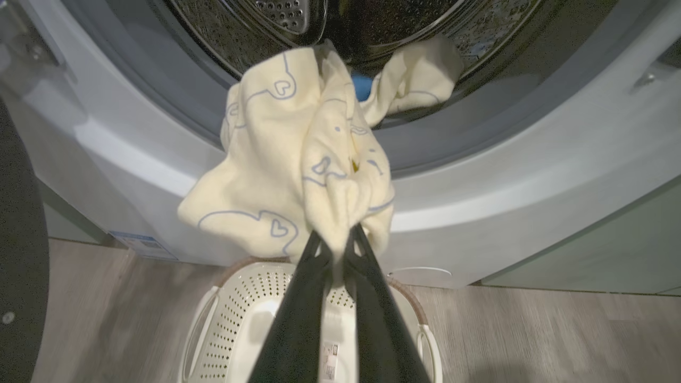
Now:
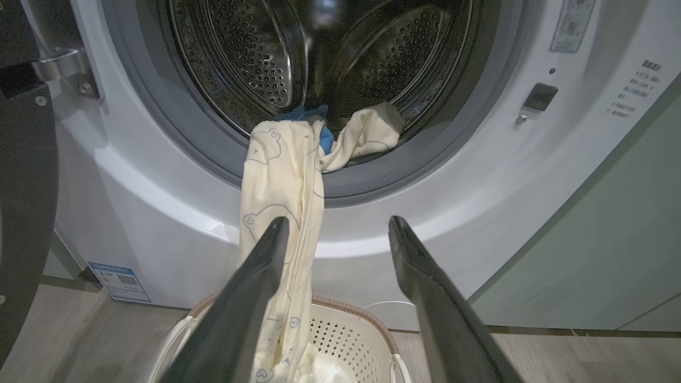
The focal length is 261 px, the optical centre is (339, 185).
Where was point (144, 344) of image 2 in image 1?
[179, 298]
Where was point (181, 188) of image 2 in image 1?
[186, 162]
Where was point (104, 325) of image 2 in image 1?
[139, 280]
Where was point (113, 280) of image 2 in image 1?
[137, 244]
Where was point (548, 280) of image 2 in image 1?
[604, 255]
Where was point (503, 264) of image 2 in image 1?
[559, 241]
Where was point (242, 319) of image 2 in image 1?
on the gripper
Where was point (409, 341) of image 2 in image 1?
[435, 296]
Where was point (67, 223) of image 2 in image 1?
[75, 199]
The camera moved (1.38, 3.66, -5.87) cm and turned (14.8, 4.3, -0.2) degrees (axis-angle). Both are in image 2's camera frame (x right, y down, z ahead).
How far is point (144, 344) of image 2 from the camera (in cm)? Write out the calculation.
Match in image 1: (179, 298)
Lens distortion: too large to triangulate
Depth by eye ≈ 42.5 cm
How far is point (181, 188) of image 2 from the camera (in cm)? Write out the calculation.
Match in image 1: (186, 162)
Lens distortion: small
Corrected for the turn = (186, 162) rotated by (-14.8, -4.3, 0.2) degrees = (156, 230)
Disparity in y = 230 - 188 = 42 px
Pixels from centre = 230 - 185 = 45 px
Depth = (focal length * move down - pixels from centre * move ahead) / disparity = (261 * 3.66 - 45 * (-5.87)) / 42 = (955.26 - (-264.15)) / 42 = 1219.41 / 42 = 29.0 cm
